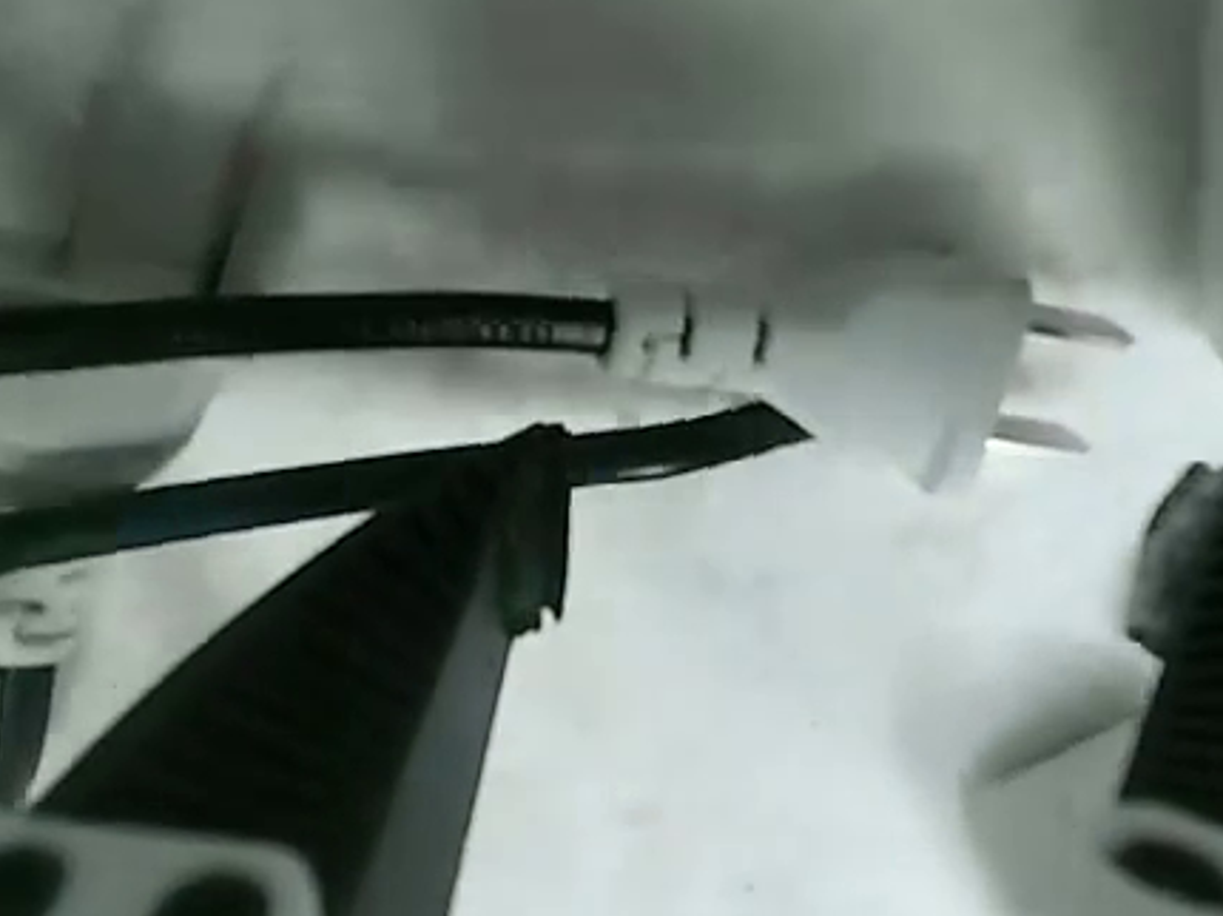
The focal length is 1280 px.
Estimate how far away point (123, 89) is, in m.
0.110
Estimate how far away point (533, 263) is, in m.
0.121
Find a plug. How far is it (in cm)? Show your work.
Location: (891, 371)
Opposite edges: (827, 441), (893, 268)
Apparent size = sqrt((893 - 827)^2 + (441 - 268)^2) = 185 px
Physical size ≈ 1.8 cm
Depth = focal length * physical size / apparent size = 1280 * 1.8 / 185 = 12.5 cm
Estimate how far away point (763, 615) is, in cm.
14.1
